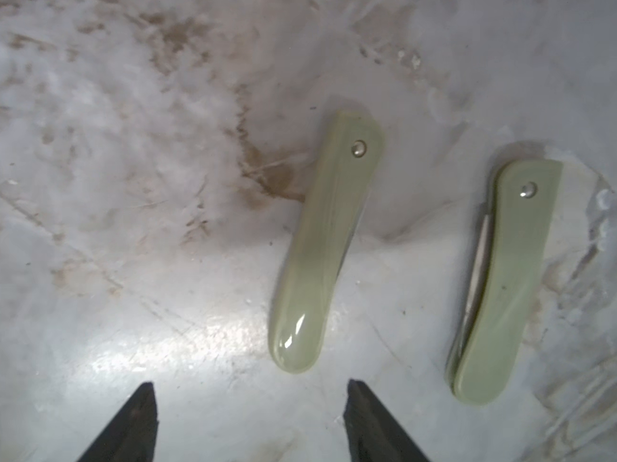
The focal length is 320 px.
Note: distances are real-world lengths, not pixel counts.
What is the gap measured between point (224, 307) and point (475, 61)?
132 millimetres

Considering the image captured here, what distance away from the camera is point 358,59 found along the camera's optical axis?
12.0cm

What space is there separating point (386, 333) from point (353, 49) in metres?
0.111

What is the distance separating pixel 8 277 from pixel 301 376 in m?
0.134

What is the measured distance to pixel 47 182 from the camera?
11.0 cm

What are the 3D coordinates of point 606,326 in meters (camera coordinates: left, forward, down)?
(-0.129, 0.169, 0.039)

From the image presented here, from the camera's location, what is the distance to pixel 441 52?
0.125 meters

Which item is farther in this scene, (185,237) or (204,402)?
(204,402)

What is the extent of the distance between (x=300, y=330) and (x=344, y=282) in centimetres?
2.6

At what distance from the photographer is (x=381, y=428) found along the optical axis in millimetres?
80

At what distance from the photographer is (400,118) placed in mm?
129

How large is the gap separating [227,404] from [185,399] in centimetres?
2.0

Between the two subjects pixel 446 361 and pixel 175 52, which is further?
pixel 446 361

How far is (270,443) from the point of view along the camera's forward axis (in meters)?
0.158

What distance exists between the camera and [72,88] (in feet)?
0.339

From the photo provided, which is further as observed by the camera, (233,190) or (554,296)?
(554,296)

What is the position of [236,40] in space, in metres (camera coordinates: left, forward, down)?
(0.026, 0.110, -0.064)

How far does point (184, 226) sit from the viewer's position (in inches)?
4.88

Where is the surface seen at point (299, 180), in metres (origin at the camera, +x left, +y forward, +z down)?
(0.004, 0.128, -0.019)

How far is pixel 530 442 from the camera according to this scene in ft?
0.592

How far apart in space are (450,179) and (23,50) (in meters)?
0.168
